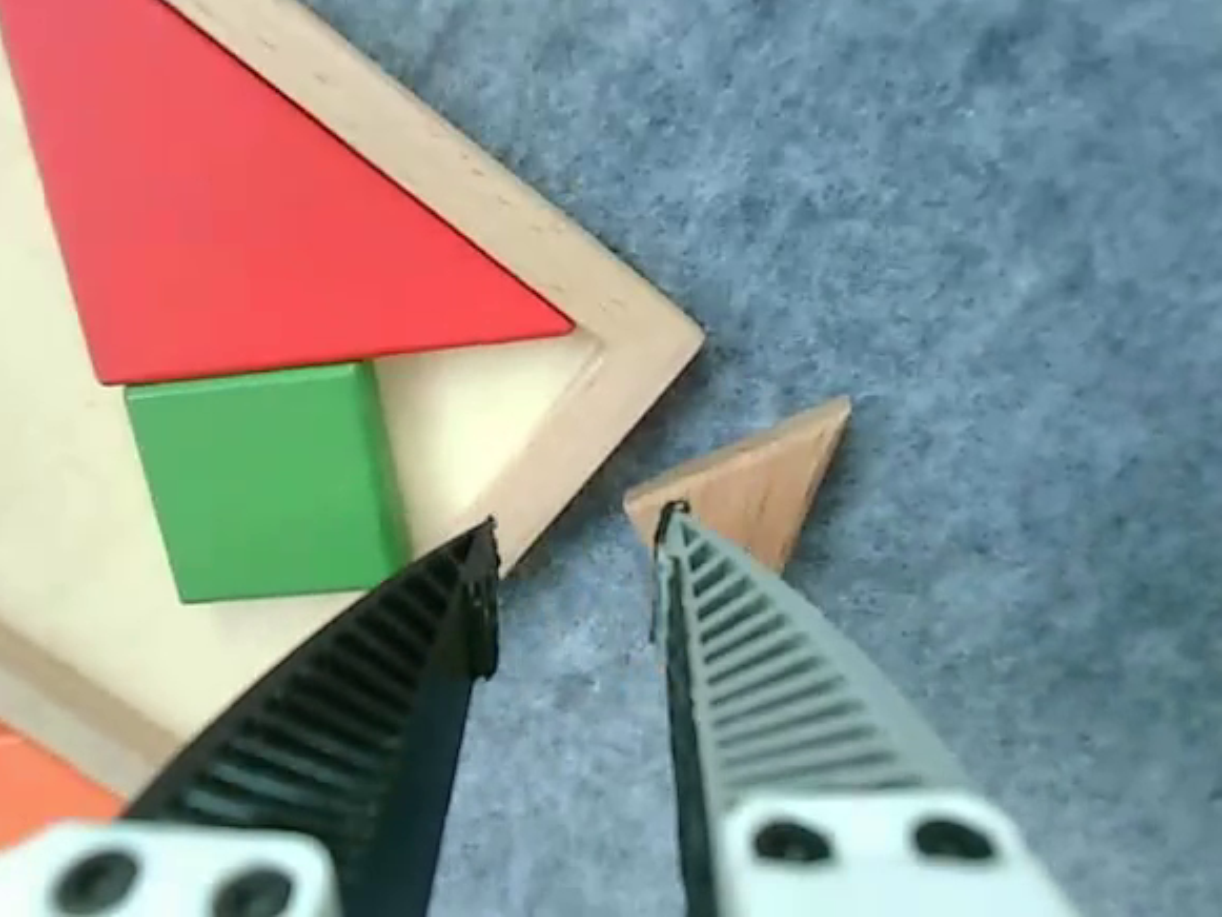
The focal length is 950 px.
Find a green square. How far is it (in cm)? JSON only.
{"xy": [266, 478], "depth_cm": 13.9}
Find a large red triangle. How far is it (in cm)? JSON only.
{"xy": [236, 184], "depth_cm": 12.6}
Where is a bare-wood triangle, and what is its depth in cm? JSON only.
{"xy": [749, 486], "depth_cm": 13.3}
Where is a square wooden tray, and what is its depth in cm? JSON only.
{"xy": [602, 358], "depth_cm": 13.0}
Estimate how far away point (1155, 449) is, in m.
0.137
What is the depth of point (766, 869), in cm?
7.1
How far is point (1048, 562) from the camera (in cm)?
14.4
